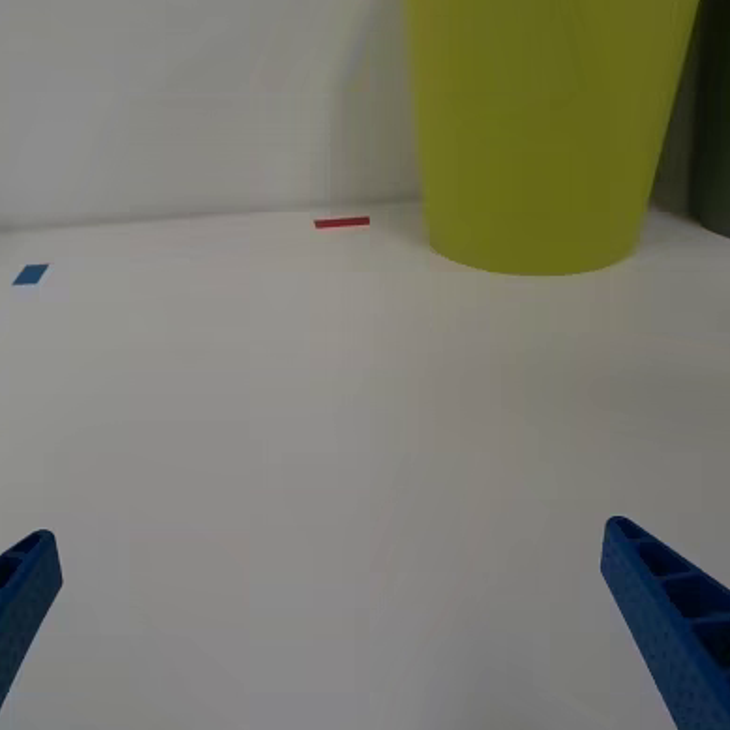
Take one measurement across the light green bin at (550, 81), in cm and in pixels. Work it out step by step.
Physical span ≈ 17.4 cm
Opposite edges: (411, 94), (682, 72)
Span in the image = √((682 - 411)² + (94 - 72)²) = 272 px
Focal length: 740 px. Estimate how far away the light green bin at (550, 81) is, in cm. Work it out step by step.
Distance from the camera = focal length · physical span / span in the image = 740 · 17.4 / 272 = 47.3 cm
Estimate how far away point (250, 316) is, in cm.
48.3
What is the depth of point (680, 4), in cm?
42.8
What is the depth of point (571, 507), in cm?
30.8
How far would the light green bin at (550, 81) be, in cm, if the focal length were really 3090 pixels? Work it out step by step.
Distance from the camera = focal length · physical span / span in the image = 3090 · 17.4 / 272 = 197.7 cm
